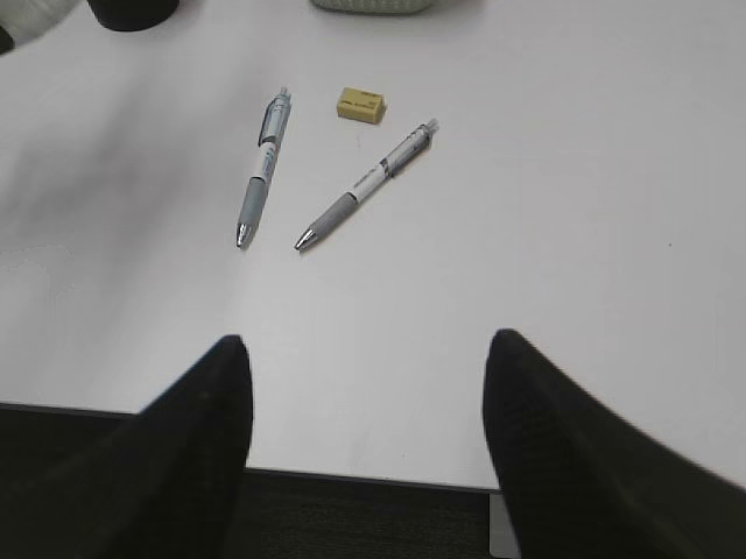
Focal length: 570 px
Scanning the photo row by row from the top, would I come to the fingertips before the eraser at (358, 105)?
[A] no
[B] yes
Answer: [A] no
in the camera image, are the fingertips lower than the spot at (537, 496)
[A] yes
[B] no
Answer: [B] no
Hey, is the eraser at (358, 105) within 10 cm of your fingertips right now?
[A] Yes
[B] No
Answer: [B] No
